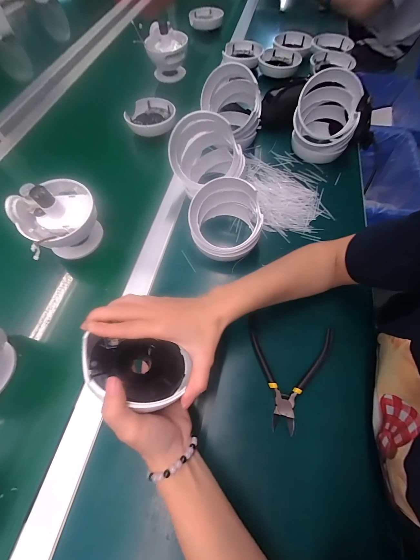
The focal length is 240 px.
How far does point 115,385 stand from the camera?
0.19 m

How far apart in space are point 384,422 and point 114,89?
2.973 ft

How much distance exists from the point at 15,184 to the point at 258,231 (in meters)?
0.71

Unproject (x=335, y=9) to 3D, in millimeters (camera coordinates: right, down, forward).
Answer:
(441, -955, 839)

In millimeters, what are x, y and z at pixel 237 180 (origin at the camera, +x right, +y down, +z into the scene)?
(44, -158, 378)

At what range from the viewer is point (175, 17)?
129.9 cm

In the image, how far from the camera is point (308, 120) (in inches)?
21.24

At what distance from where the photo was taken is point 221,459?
0.981 feet

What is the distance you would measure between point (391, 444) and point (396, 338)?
0.322ft

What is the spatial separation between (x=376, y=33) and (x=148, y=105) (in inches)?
39.38

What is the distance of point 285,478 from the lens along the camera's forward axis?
292mm

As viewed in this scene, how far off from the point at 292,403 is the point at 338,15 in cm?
129.1

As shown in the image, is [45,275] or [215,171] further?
[45,275]

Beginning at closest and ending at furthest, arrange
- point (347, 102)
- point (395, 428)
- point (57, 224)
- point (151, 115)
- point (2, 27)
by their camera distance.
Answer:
point (395, 428) < point (57, 224) < point (347, 102) < point (151, 115) < point (2, 27)

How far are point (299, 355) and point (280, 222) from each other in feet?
0.78

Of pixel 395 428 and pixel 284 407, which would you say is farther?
pixel 284 407

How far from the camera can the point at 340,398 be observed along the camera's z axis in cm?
33.6

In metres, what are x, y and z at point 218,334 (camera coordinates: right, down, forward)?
(0.009, 0.059, 0.258)

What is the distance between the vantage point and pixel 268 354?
34.9cm

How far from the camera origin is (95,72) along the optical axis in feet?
1.99

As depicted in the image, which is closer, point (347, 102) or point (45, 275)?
point (347, 102)

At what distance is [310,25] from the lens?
34.60 inches

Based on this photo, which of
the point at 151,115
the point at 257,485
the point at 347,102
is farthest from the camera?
the point at 151,115
